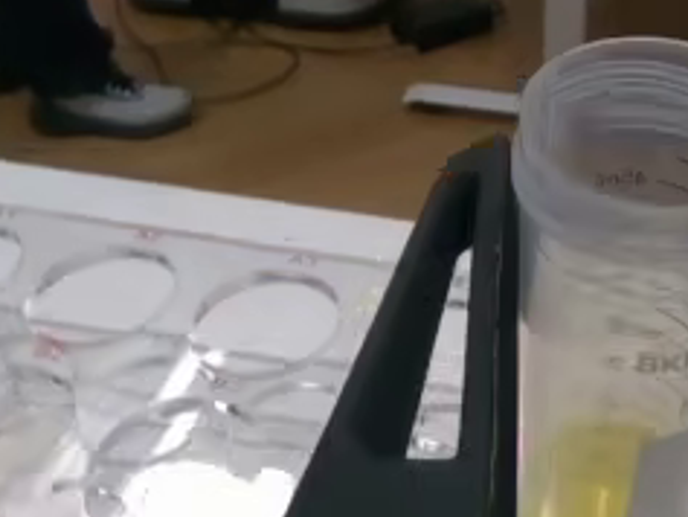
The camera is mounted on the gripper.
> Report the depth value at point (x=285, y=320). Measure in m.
0.292 m
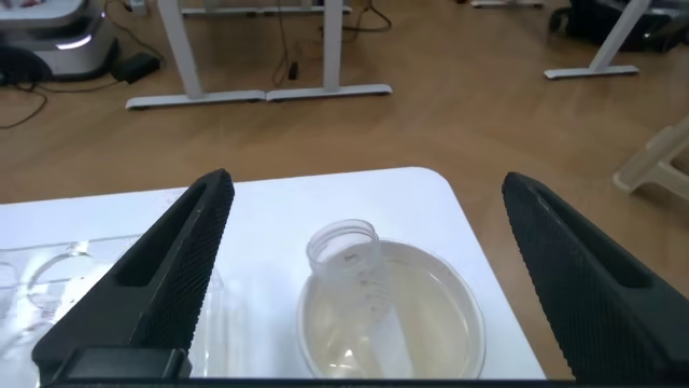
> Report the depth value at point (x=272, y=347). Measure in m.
0.223 m
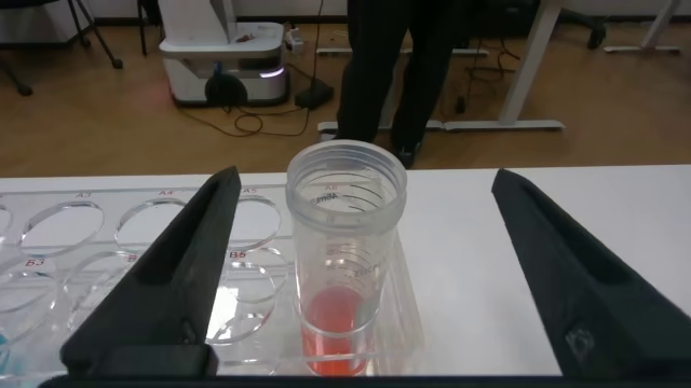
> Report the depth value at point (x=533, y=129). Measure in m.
1.671 m
